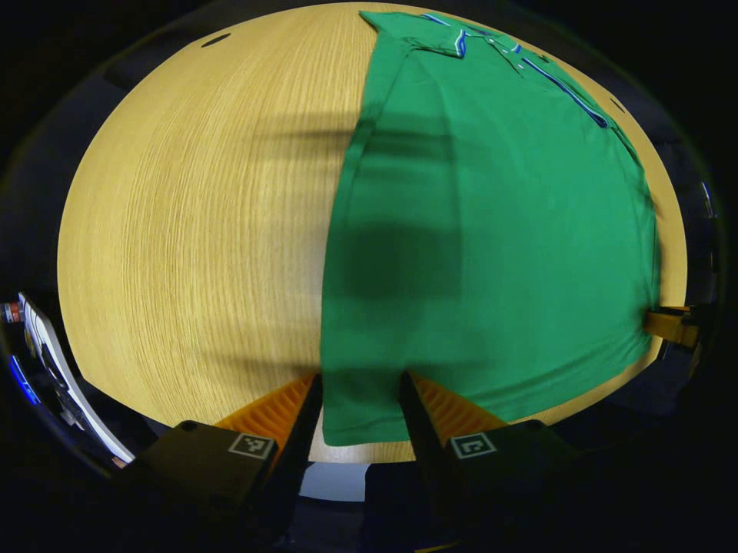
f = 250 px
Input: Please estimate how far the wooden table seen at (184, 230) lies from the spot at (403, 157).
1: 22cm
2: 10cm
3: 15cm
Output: 3
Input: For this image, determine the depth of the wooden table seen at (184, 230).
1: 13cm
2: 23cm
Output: 1
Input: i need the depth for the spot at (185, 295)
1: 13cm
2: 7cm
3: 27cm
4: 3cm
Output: 1
